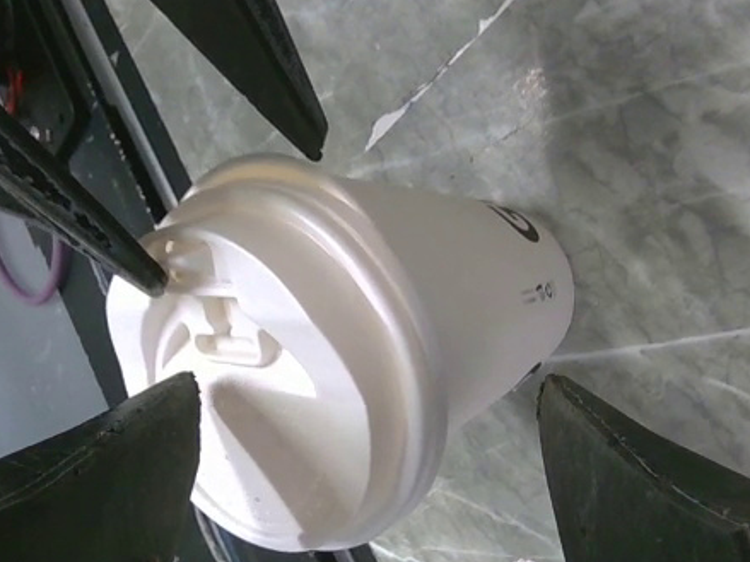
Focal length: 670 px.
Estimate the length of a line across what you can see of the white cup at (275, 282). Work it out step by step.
True size ~ 7.6 cm
Edge pixels: (183, 200), (446, 434)
Size in the image = sqrt((446 - 183)**2 + (434 - 200)**2) = 352 px
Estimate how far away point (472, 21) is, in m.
0.235
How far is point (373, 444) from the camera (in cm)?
12.9
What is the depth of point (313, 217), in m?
0.133
